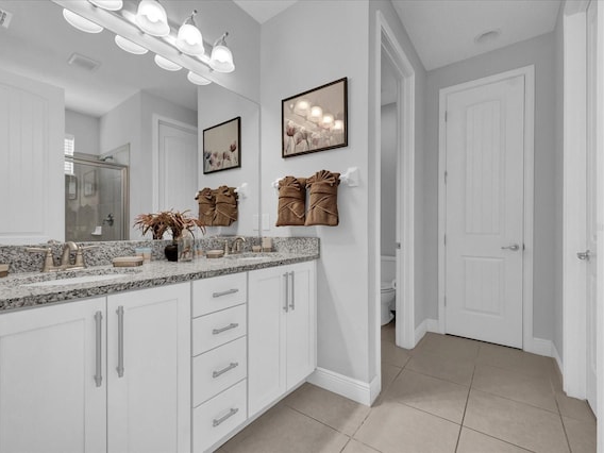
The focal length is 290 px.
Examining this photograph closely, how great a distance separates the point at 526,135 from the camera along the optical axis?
96.5 inches

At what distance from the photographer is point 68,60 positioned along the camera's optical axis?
1285mm

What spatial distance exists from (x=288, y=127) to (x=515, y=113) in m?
1.99

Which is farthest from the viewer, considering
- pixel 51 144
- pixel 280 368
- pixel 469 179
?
pixel 469 179

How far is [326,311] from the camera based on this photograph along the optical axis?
1.86 m

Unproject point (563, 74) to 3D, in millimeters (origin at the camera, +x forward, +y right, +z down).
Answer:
(1971, 1739, -1011)

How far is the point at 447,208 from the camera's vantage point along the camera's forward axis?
2.80 metres

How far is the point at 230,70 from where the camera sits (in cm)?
187

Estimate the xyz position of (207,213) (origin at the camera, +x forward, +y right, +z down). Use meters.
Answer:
(1.97, -0.65, -0.09)

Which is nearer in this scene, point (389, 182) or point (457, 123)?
point (457, 123)

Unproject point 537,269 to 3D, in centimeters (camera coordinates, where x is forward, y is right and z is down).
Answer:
(243, 194, 36)

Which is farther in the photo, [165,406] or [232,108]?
[232,108]

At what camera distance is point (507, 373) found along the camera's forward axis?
2.07 meters

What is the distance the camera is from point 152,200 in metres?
1.63

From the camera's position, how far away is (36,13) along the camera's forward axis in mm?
1196

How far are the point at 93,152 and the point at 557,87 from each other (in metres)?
3.11

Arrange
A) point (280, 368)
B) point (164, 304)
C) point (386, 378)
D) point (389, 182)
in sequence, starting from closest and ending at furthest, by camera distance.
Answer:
1. point (164, 304)
2. point (280, 368)
3. point (386, 378)
4. point (389, 182)

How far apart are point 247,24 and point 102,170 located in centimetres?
152

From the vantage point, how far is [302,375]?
1.75 metres

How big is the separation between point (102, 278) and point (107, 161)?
2.12ft

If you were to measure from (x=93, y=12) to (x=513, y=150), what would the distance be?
3032 mm

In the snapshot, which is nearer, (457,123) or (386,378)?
(386,378)

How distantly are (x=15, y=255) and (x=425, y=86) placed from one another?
3.35 metres
